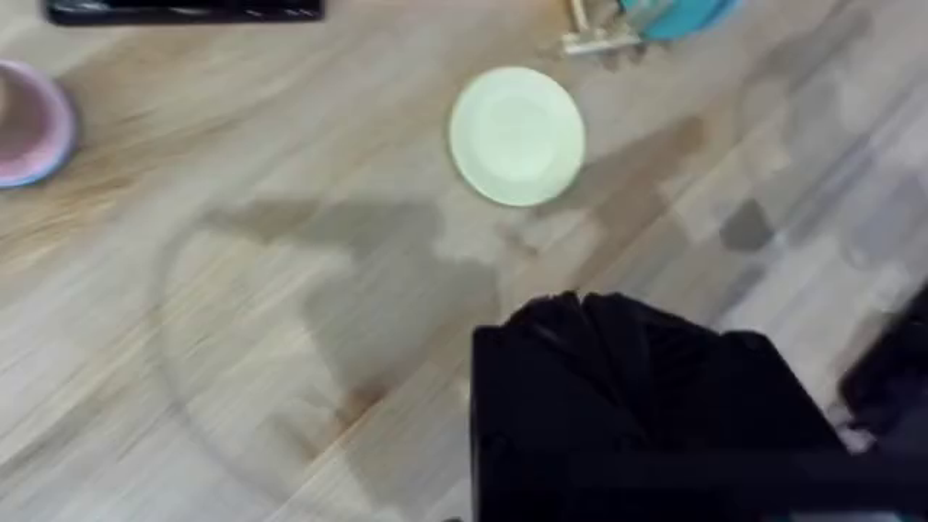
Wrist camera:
**Question:** 0.09 m: is the cream plate wider than that?
**Answer:** yep

**Question:** How far apart, point to point, are the cream plate near (518, 134) and the dish rack near (598, 39) (metres)?
**Answer:** 0.106

**Question:** The pink bowl or the cream plate, farther from camera?
**Answer:** cream plate

